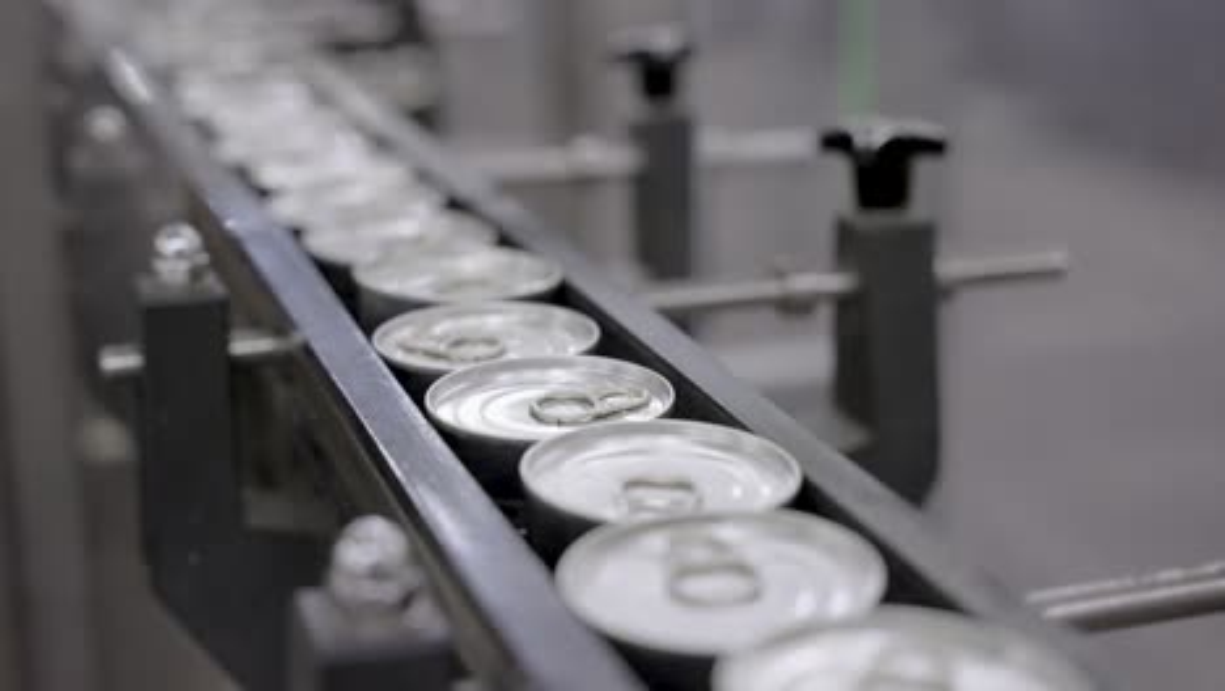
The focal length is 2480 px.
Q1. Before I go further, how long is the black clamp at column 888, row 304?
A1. 3.8 inches

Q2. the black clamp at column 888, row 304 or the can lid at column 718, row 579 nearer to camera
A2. the can lid

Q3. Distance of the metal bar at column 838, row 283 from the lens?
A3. 25.4 inches

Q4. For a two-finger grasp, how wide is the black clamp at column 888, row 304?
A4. 1.0 inches

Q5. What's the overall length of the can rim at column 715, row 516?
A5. 2.1 inches

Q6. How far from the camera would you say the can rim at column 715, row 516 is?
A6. 16.9 inches

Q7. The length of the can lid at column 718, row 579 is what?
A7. 2.1 inches

